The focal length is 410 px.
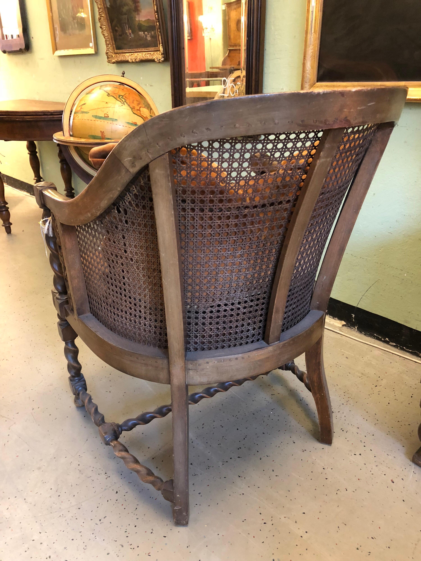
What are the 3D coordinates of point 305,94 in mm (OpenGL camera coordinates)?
(158, 312, -695)

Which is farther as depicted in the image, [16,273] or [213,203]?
[16,273]

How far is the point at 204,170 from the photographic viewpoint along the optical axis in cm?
80

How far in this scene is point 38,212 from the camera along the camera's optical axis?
13.8 ft

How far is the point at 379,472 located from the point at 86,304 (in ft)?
3.60

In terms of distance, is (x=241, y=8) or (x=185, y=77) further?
(x=185, y=77)

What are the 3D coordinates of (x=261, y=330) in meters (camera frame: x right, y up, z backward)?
(0.13, -0.13, -1.09)

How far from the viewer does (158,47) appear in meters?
2.63

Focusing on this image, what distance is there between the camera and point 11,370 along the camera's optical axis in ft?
6.22

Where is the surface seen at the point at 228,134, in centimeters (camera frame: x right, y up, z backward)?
(3, 25, -70)

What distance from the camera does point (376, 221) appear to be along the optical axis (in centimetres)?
194

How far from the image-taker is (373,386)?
1.77m

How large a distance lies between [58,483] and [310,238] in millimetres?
1096

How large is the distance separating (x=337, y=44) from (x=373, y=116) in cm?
118

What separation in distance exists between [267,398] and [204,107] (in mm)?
1319

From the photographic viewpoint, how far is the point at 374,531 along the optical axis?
3.88 feet

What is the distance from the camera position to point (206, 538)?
3.80 feet

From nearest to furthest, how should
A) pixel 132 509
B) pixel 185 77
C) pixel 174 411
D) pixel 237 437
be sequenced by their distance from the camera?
1. pixel 174 411
2. pixel 132 509
3. pixel 237 437
4. pixel 185 77

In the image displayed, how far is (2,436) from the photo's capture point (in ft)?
5.01

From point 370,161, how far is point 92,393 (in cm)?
138

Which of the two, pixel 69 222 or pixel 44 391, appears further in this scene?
pixel 44 391

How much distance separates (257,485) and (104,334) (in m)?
0.70

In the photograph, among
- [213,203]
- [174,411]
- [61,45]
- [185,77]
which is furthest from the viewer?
[61,45]
